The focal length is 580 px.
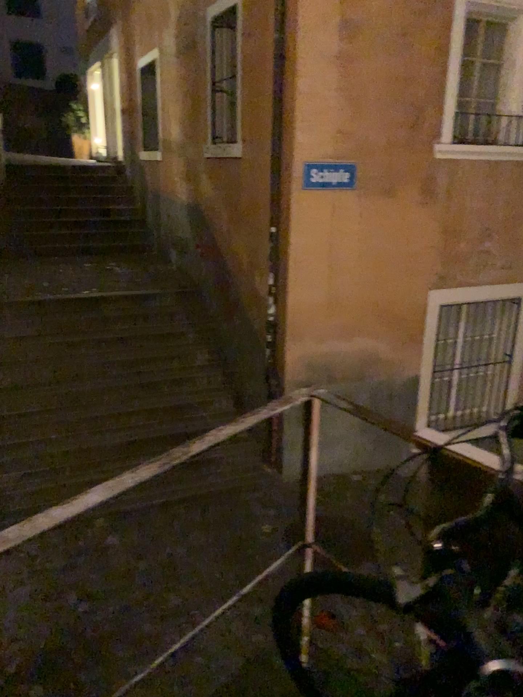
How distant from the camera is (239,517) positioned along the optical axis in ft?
16.3

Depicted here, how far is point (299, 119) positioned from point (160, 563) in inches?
143

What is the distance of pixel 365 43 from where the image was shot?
4.59 meters

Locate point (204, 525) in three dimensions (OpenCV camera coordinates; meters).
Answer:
(-0.47, 1.55, 4.82)

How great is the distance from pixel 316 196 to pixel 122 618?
351 centimetres

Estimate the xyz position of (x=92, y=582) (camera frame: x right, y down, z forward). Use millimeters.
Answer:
(-1182, 1705, 4055)

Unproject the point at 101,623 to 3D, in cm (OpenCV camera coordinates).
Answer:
(-103, 182, 370)

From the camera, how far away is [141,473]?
3.46 ft

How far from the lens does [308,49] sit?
4.50 metres

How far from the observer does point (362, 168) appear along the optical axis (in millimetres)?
4906

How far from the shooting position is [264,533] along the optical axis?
4.73 m

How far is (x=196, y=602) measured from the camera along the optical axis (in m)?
3.97

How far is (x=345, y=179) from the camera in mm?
4883

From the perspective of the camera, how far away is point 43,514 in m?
0.89

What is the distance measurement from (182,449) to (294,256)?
3.99 m
